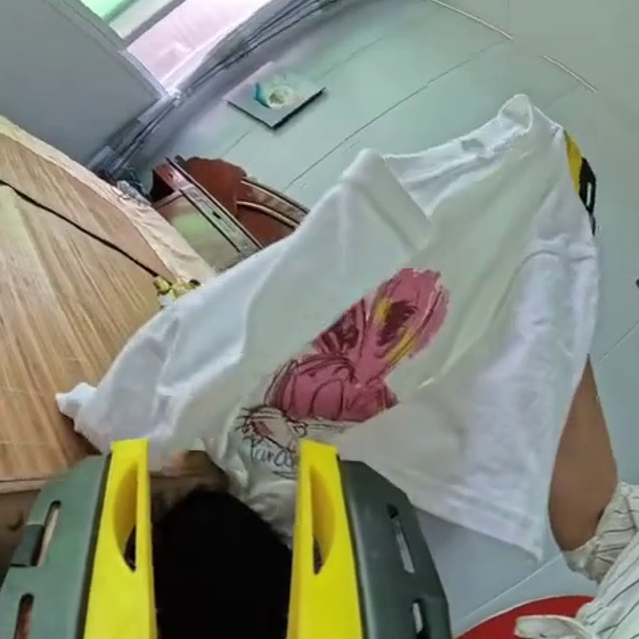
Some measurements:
true distance pixel (190,182) to pixel (65,288):
1.93 m
camera-to-pixel (311,149) distance:
2.52 m
farther from camera (pixel (36,416) vs pixel (214,162)):
Pixel (214,162)
depth of pixel (274,222):
2.23 m
viewer distance to pixel (65,288):
0.62 m
line length pixel (311,149) to pixel (274,222):
0.69 m
pixel (140,182) depth from viewpoint:
2.61 m
